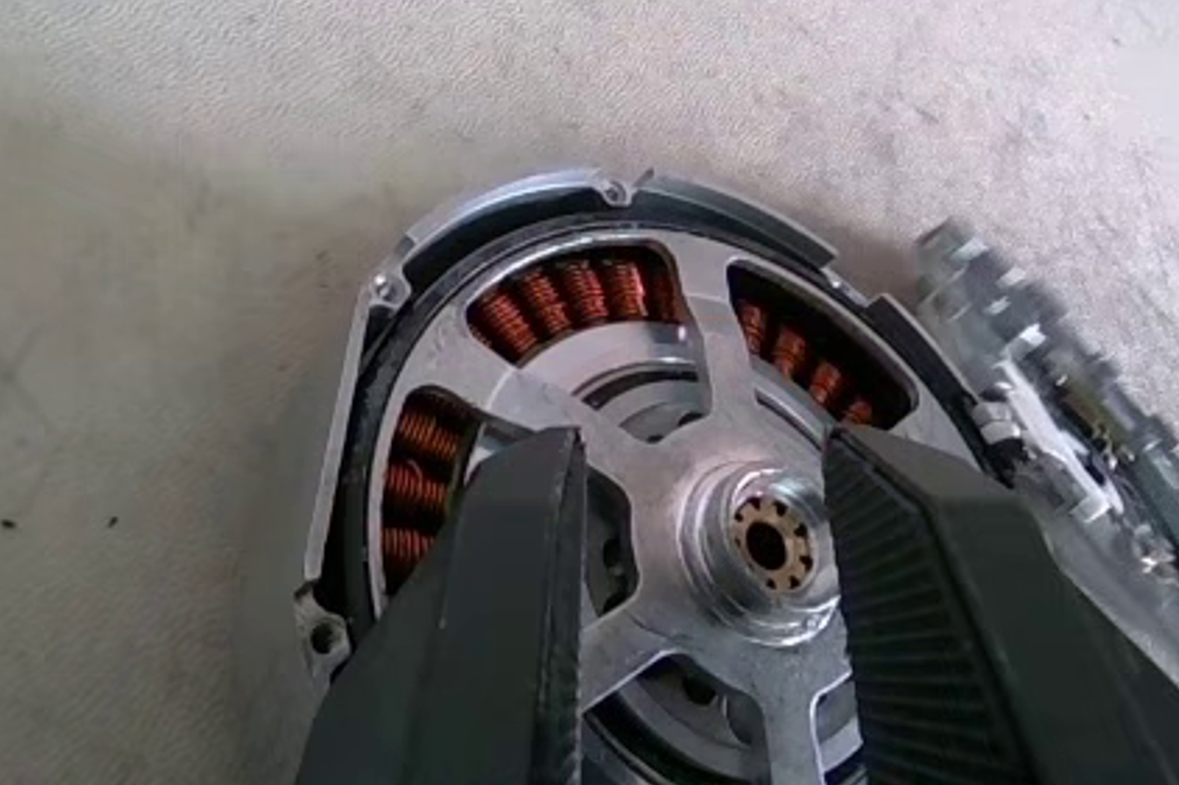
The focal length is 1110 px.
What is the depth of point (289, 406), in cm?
11.4
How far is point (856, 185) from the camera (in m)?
0.190
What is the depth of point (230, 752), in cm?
9.7
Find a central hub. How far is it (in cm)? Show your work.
Location: (758, 526)
Edge pixels: (745, 468), (771, 642)
Apparent size = sqrt((771 - 745)**2 + (642 - 468)**2) = 176 px
True size ~ 1.9 cm
Distance = focal length * true size / apparent size = 1110 * 1.9 / 176 = 12.0 cm
